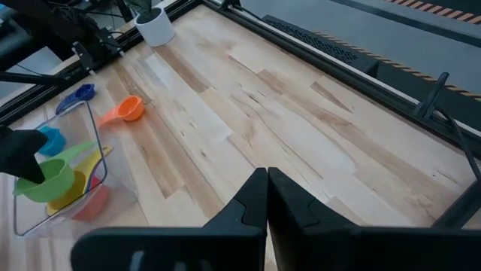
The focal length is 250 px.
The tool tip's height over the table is 28.0cm.
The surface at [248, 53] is 0.0cm above the table.
